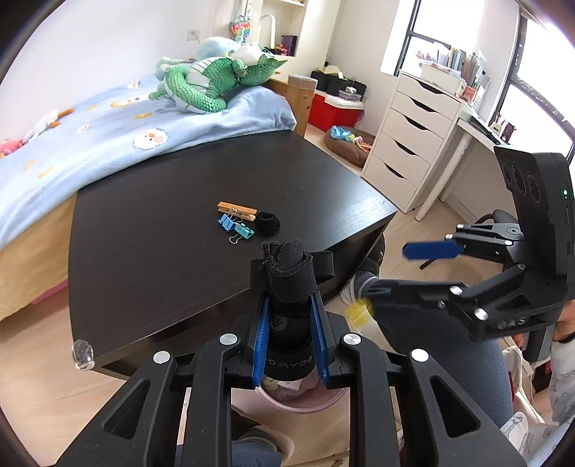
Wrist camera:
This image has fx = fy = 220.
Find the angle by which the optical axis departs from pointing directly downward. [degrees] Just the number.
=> 43
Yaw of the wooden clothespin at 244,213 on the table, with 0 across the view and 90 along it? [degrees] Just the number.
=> 13
